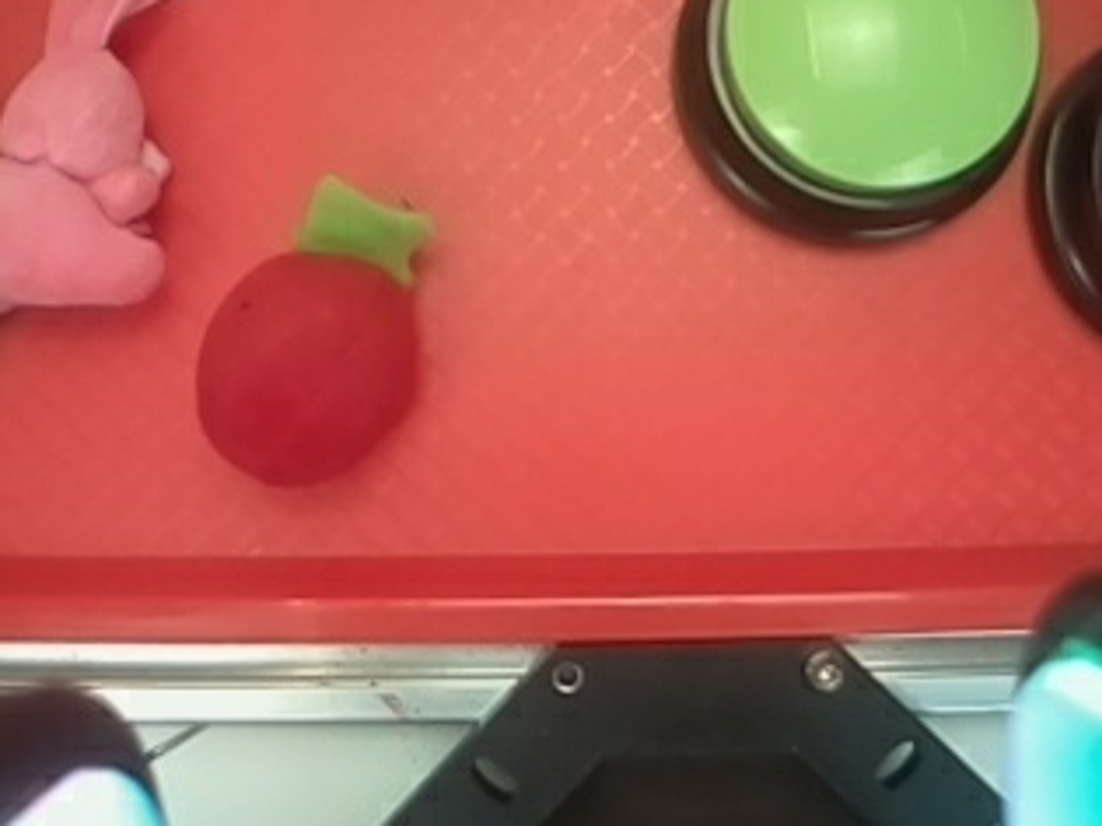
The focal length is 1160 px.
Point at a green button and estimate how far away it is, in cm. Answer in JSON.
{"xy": [883, 29], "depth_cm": 26.1}
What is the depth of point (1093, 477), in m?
0.287
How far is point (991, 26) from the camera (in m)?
0.262
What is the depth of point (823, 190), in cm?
26.2
